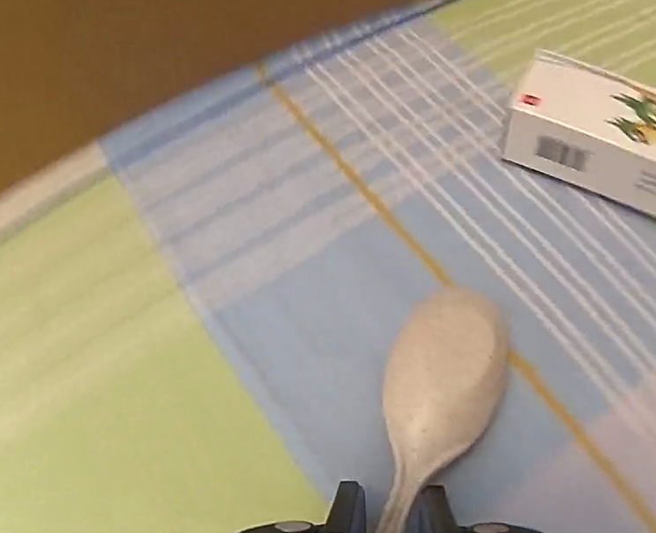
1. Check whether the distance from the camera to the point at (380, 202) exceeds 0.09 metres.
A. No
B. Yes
B.
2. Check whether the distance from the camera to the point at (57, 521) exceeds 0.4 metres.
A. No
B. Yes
A.
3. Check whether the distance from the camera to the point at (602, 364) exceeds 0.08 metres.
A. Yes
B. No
A.
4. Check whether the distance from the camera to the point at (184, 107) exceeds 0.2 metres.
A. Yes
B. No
A.
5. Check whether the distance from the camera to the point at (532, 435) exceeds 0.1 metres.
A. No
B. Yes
B.
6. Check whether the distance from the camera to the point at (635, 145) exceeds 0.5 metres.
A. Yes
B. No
B.
